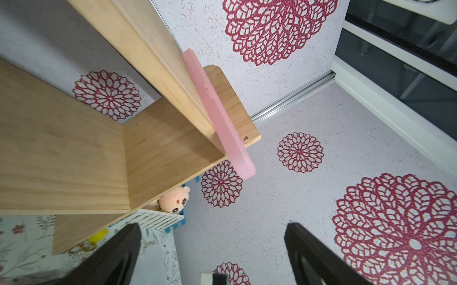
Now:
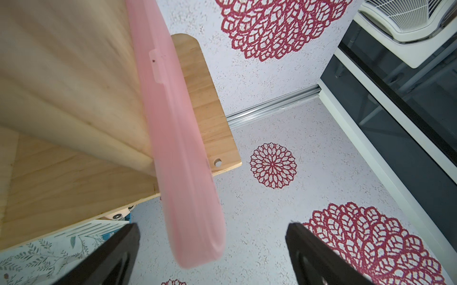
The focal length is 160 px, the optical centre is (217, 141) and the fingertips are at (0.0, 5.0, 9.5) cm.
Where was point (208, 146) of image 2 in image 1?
[239, 130]
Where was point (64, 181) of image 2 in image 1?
[157, 168]
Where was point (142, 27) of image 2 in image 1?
[196, 74]
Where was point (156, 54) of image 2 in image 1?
[207, 85]
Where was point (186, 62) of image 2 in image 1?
[215, 83]
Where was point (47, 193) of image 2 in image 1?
[149, 176]
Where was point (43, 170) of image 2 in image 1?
[143, 164]
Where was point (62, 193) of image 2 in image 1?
[158, 174]
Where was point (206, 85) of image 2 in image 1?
[230, 94]
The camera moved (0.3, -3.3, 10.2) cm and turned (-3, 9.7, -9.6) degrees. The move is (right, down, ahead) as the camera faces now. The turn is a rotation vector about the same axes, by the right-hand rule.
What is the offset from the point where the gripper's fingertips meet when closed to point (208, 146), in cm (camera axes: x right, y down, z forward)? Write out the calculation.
Same point in image 1: (239, 130)
Lens distortion: small, but non-square pixels can throw off triangulation
Depth by eye: about 16.4 cm
Right of the camera = (x - centre x) * depth / focal length = (208 - 217) * 16.4 / 160 = -0.9 cm
Down from the camera = (y - centre y) * depth / focal length = (146 - 141) * 16.4 / 160 = 0.5 cm
Offset = (right, down, depth) - fingertips = (-0.9, 0.5, 16.4) - (0.0, 5.0, 9.5) = (-0.9, -4.5, 6.9) cm
Would the fingertips close on that exact spot? no
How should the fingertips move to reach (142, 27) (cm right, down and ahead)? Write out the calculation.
Same point in image 1: (196, 74)
Lens distortion: small
Corrected for the turn = (196, 74) rotated by (3, -9.7, 9.6) degrees = (180, 57)
Shift in x = 180 - 142 = 38 px
Pixels from centre = 180 - 217 = -37 px
Depth = (focal length * move right - pixels from centre * move ahead) / shift = (160 * 0.3 - (-37) * 10.2) / 38 = (48 - (-377.4)) / 38 = 425.4 / 38 = 11.2 cm
Right of the camera: about -5.2 cm
Down from the camera: about -7.5 cm
Offset = (right, down, depth) - fingertips = (-5.2, -7.5, 11.2) - (0.0, 5.0, 9.5) = (-5.2, -12.5, 1.7) cm
Would the fingertips close on that exact spot? no
